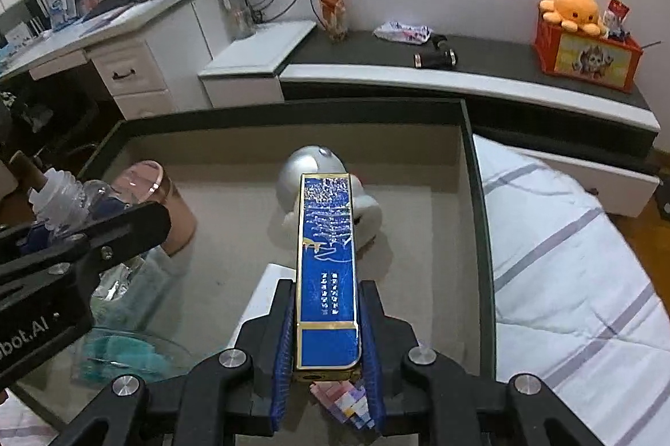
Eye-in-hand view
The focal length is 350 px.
1. Jaw opening for the blue box?
About 1.8 cm
2. How far is the blue box from me, looking through this camera?
About 9.3 cm
